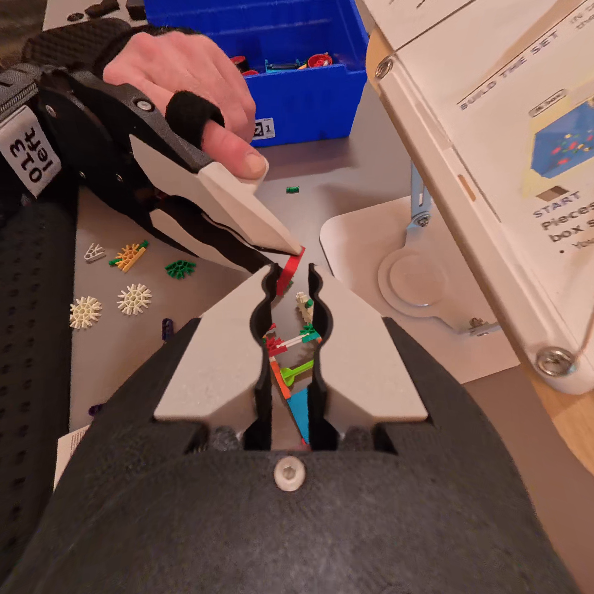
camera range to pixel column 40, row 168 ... 0.151 m
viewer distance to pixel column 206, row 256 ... 0.177 m
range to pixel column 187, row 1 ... 0.363 m
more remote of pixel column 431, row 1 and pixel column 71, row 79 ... pixel column 431, row 1
